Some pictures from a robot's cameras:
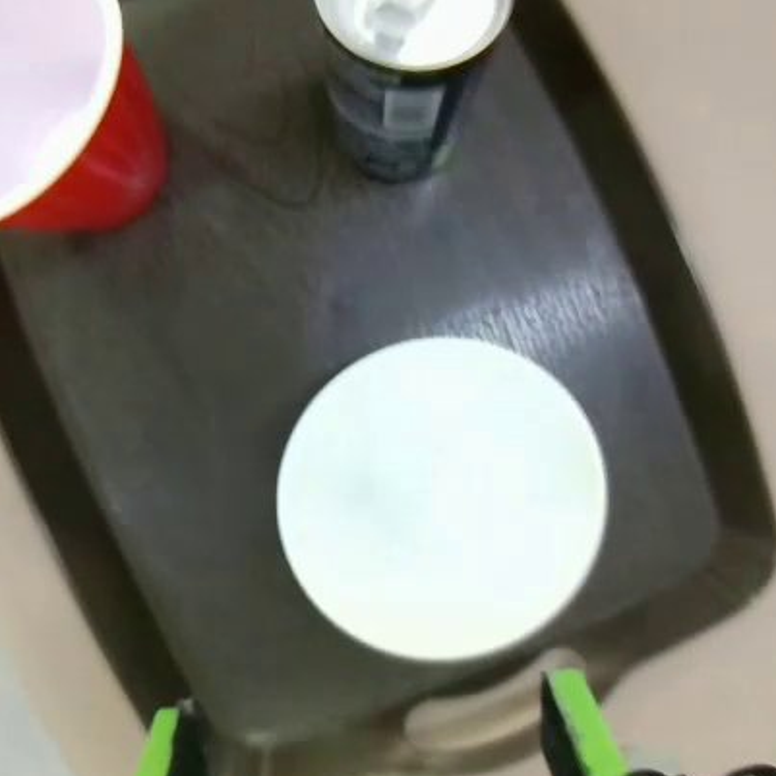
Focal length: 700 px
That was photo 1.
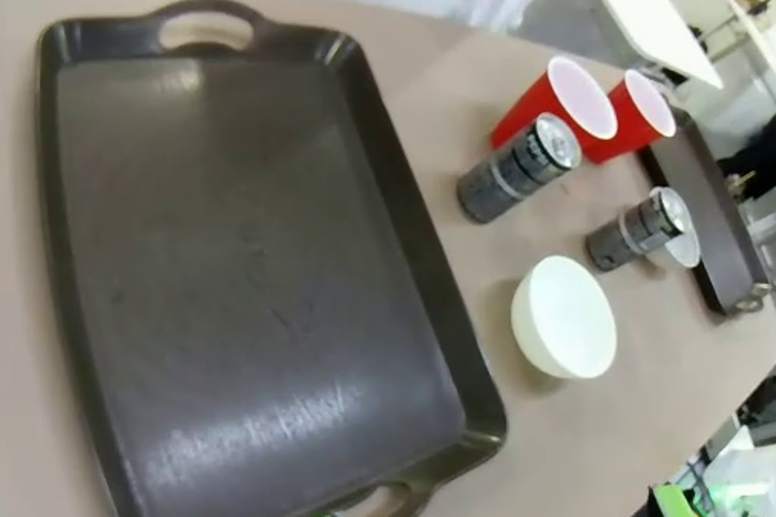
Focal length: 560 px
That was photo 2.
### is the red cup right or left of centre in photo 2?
right

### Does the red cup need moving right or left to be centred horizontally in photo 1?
right

